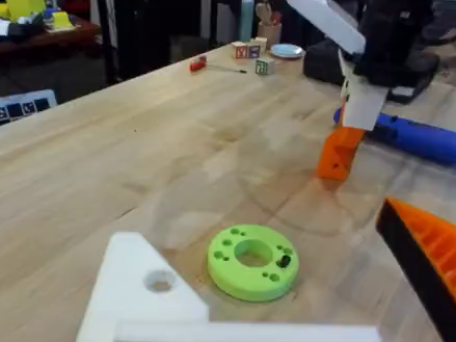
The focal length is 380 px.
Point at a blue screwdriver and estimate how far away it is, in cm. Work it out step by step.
Location: (435, 143)
Endpoints: (427, 160), (436, 127)
Apparent size = sqrt((436 - 427)^2 + (160 - 127)^2) = 34 px
Real size ≈ 4.8 cm
Distance from the camera = focal length * real size / apparent size = 380 * 4.8 / 34 = 53.6 cm
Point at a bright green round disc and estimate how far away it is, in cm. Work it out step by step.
Location: (251, 254)
Endpoints: (208, 262), (298, 262)
Apparent size = 298 - 208 = 90 px
Real size ≈ 8.6 cm
Distance from the camera = focal length * real size / apparent size = 380 * 8.6 / 90 = 36.3 cm
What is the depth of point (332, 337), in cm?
8.6
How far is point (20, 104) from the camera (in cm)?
143.6
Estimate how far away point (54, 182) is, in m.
0.487
